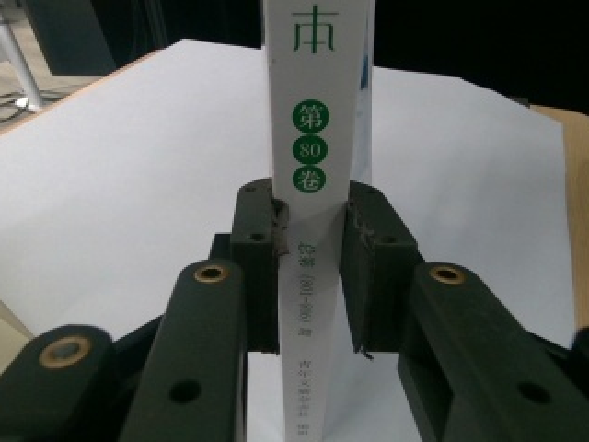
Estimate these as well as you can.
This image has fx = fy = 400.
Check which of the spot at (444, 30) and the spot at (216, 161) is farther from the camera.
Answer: Between the spot at (444, 30) and the spot at (216, 161), the one lying at greater depth is the spot at (444, 30).
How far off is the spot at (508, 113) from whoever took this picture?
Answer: The camera is separated from the spot at (508, 113) by 408 millimeters.
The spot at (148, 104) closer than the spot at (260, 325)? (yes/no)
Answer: no
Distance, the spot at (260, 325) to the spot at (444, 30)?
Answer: The spot at (260, 325) and the spot at (444, 30) are 1129 millimeters apart.
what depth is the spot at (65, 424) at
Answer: The spot at (65, 424) sits 46 millimeters from the camera.
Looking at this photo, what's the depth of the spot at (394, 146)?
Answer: Relative to the camera, the spot at (394, 146) sits at a depth of 364 millimeters.
